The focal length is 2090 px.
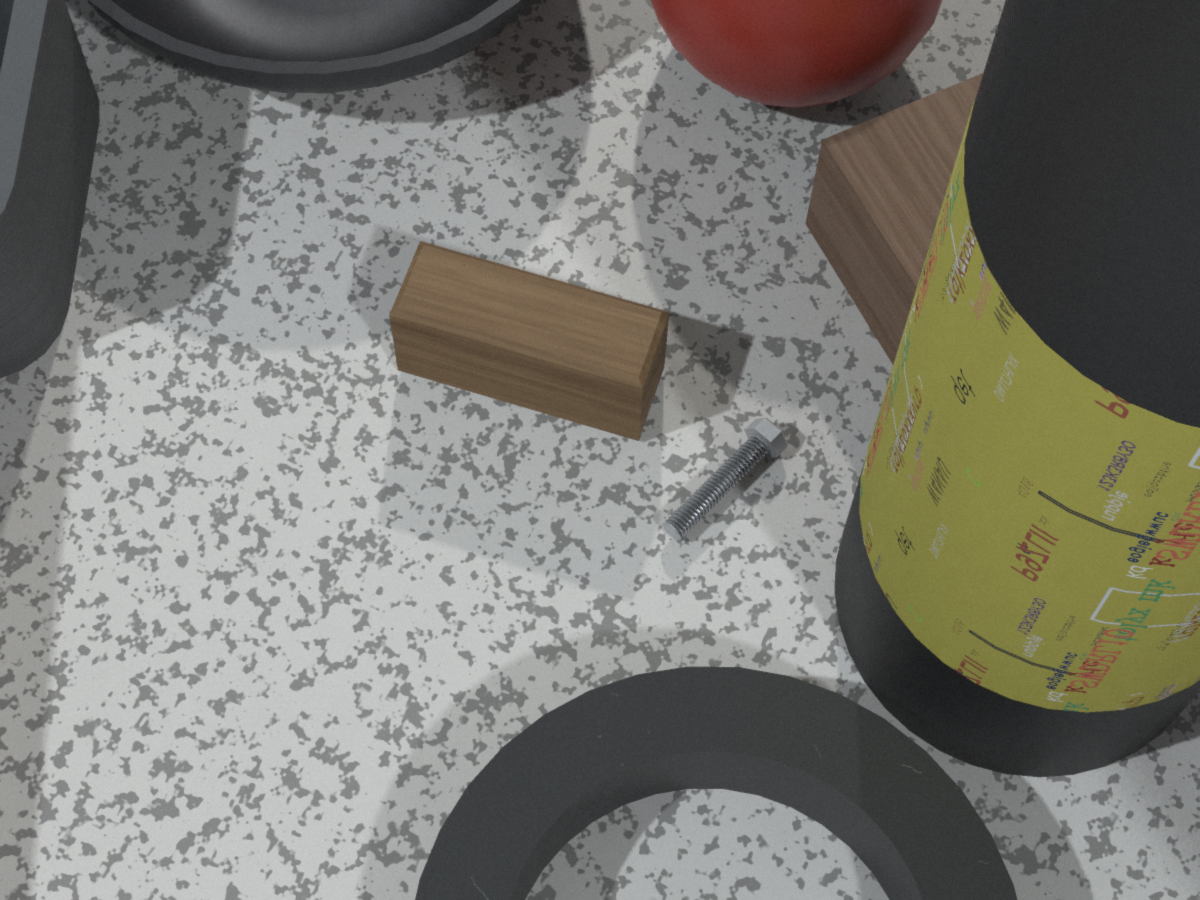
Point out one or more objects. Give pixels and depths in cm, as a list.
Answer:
- bolt (727, 475): 42.2 cm

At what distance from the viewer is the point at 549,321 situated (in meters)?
0.413

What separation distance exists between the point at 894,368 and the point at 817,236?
0.363 feet

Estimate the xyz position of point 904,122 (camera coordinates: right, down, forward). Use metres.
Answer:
(0.062, -0.067, 0.427)

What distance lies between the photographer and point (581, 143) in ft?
1.519

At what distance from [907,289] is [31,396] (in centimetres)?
18.2

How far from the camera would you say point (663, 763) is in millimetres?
382

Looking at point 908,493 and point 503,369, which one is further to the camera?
point 503,369

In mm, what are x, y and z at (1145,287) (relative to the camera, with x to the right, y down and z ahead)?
(65, -19, 247)

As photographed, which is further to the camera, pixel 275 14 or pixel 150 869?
pixel 275 14

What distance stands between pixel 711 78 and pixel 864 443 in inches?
3.37

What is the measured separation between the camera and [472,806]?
0.373 metres

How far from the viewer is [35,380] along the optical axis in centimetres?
43.6

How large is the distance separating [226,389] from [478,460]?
0.055 metres

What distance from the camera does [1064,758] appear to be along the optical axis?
39.2 cm

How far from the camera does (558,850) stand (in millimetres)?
393

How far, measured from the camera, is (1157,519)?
0.292 m

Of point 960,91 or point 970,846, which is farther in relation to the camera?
point 960,91
